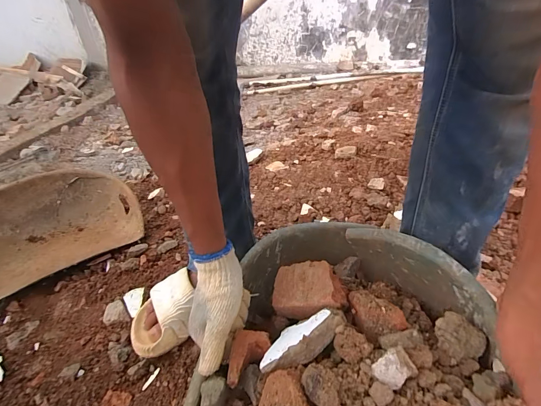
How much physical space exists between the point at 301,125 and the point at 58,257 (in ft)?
3.99

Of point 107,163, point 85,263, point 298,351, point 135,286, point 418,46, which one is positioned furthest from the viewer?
point 418,46

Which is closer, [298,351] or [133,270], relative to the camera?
[298,351]

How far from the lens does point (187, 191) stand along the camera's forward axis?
345 millimetres

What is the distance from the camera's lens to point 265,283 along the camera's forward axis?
515 millimetres

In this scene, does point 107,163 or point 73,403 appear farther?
point 107,163

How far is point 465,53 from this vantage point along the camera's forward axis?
0.38 m

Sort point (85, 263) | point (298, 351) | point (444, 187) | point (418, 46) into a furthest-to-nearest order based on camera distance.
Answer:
point (418, 46), point (85, 263), point (444, 187), point (298, 351)

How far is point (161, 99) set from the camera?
0.992 ft

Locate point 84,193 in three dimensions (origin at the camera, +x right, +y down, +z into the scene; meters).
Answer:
(-0.620, -0.031, 1.029)

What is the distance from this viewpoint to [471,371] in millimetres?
353

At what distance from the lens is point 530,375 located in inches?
11.69

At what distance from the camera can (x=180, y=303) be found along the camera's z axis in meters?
0.56

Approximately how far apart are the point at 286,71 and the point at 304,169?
71.98 inches

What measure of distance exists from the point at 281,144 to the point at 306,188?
13.75 inches

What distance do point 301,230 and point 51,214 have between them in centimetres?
88.1

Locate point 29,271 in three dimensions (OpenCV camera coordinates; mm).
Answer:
(-598, 169, 760)

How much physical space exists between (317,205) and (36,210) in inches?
34.59

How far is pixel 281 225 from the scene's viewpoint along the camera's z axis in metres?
0.89

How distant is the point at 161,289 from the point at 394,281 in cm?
41.1

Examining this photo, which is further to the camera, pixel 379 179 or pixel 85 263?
pixel 379 179

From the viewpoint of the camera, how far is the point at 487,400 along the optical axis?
327 mm

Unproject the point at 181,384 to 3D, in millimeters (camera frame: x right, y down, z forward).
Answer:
(-143, 293, 507)
